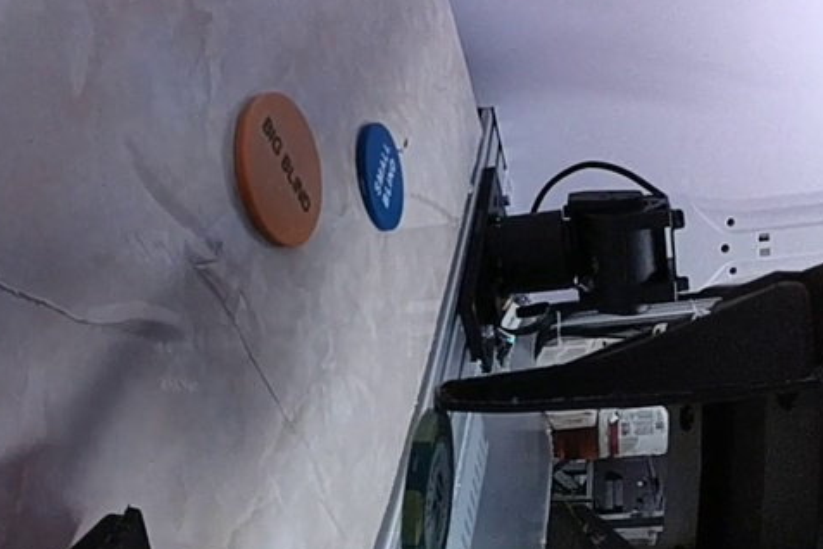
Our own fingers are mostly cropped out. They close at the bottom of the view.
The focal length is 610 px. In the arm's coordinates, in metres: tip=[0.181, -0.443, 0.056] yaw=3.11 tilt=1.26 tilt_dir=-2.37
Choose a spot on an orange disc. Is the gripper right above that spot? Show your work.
Orange disc: pixel (276, 154)
Going straight down, the gripper lands at: (131, 518)
Offset right in the image ≈ 0.048 m
Offset up in the image ≈ 0.101 m
Image right, in the arm's axes = (cos(yaw), sin(yaw)) = (cos(3.11), sin(3.11)) = (-1.000, 0.032)
Image up, in the arm's axes = (-sin(yaw), cos(yaw)) = (-0.032, -1.000)
Move = offset right × image right + offset up × image up = 0.048 × (-1.000, 0.032) + 0.101 × (-0.032, -1.000) = (-0.051, -0.099) m
New position = tip + move = (0.181, -0.443) + (-0.051, -0.099) = (0.130, -0.542) m
Distance to move = √((-0.051)² + (-0.099)²) = 0.111 m
Lined up (within 0.02 m)? 0.111 ≥ 0.02, so no
